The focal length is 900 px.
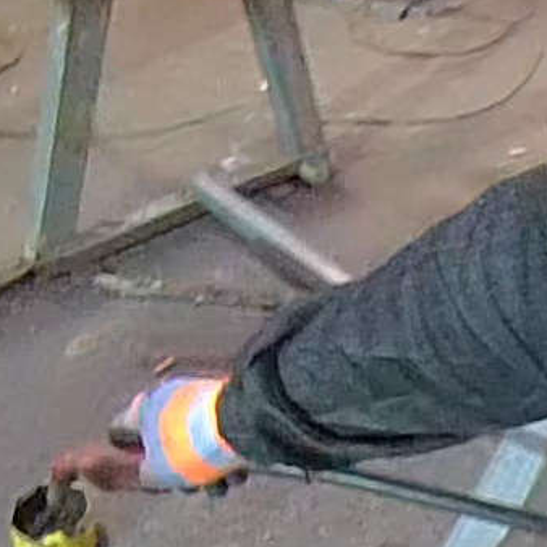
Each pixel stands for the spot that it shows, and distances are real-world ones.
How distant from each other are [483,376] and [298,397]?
0.390ft

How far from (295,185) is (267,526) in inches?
24.54

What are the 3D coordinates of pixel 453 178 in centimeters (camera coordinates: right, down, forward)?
(27.1, -14.1, 141.8)

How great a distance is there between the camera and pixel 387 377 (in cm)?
46.4

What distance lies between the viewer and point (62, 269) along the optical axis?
3.862 feet

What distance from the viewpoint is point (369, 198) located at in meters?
1.37

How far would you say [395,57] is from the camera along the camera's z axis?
5.759 feet

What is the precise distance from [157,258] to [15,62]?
2.363ft

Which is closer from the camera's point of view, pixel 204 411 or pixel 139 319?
pixel 204 411

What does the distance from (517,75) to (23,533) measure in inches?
48.37

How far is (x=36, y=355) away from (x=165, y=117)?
0.59m

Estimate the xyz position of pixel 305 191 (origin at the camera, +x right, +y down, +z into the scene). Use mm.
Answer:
(45, -120, 1364)

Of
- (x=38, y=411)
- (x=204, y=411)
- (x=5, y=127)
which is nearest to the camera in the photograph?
(x=204, y=411)

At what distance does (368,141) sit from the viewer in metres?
1.50

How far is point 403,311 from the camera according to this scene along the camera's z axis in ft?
1.43

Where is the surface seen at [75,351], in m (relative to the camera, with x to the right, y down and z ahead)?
(-0.235, 0.093, 1.056)

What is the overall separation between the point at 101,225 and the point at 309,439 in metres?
0.78

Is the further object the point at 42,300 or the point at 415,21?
the point at 415,21

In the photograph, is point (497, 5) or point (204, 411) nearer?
point (204, 411)

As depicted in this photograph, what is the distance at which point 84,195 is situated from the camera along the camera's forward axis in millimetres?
1247

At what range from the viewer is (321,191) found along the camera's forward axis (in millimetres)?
1364

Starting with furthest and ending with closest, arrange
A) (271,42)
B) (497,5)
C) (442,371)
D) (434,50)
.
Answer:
(497,5)
(434,50)
(271,42)
(442,371)

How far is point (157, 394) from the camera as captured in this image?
0.61m
